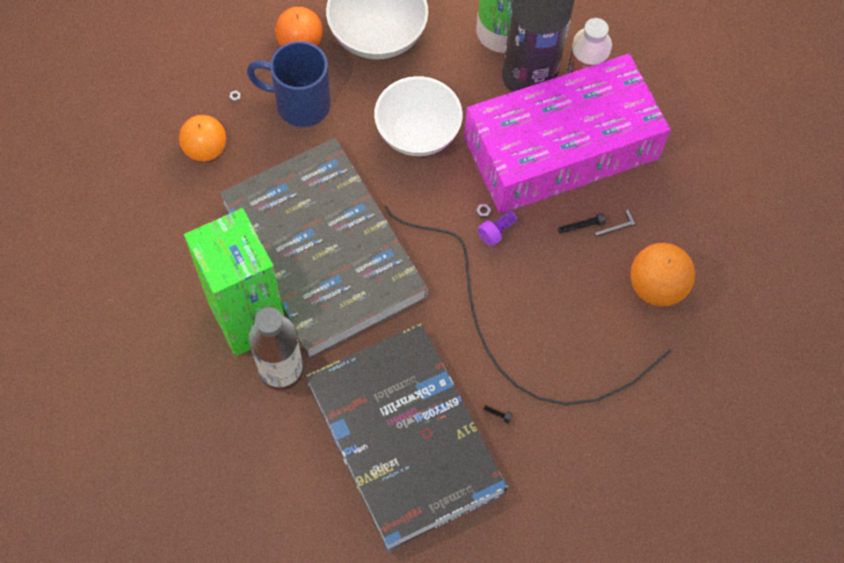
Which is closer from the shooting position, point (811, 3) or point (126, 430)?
point (126, 430)

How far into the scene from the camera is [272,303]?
1443 mm

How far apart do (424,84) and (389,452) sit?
504 mm

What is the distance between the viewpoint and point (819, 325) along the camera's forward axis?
1.558 m

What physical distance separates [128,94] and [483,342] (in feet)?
1.933

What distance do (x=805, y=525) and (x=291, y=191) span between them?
74.7 cm

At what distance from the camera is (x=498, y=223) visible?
1581mm

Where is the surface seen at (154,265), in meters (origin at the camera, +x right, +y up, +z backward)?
(-0.339, 0.021, -1.572)

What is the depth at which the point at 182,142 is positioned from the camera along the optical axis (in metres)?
1.597

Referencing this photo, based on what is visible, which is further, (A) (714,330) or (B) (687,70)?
(B) (687,70)

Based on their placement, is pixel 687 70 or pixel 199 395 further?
pixel 687 70

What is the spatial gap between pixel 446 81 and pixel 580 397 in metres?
0.477

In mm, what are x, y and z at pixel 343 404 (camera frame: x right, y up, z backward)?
(-93, -145, -1467)

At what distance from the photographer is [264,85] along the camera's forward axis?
1.647 metres

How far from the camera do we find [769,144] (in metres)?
1.661

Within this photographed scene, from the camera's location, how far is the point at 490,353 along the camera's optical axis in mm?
1530

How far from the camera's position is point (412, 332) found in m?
1.505
